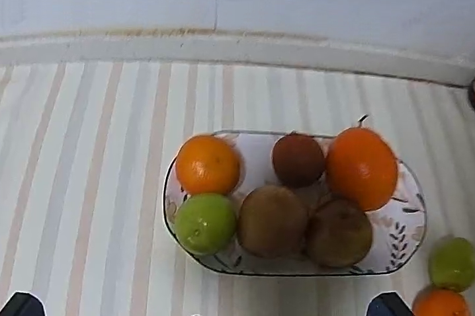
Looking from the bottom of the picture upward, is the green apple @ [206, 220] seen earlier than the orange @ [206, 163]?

Yes.

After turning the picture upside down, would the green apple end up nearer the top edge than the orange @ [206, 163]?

Yes.

